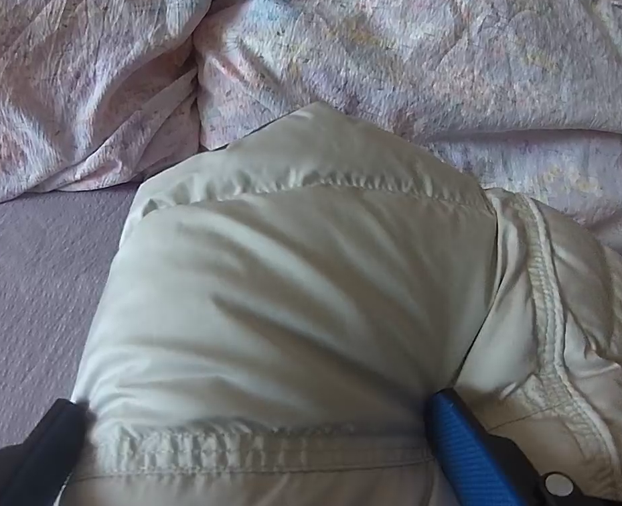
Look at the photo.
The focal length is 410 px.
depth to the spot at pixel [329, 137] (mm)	123
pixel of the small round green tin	small round green tin not found
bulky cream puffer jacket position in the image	[286, 323]
